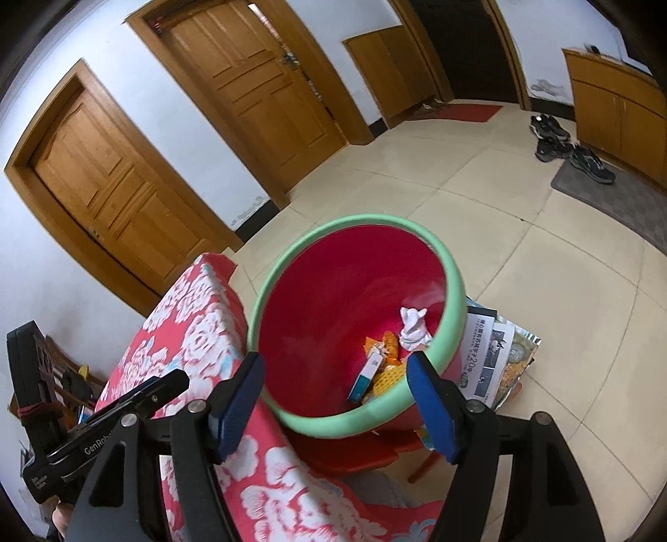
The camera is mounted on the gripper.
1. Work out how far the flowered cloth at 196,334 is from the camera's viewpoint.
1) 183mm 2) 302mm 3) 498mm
2
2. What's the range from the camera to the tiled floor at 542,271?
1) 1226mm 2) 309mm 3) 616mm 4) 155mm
3
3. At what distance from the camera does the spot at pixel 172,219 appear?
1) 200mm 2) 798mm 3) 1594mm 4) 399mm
3
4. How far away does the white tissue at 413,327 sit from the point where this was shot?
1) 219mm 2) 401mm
2
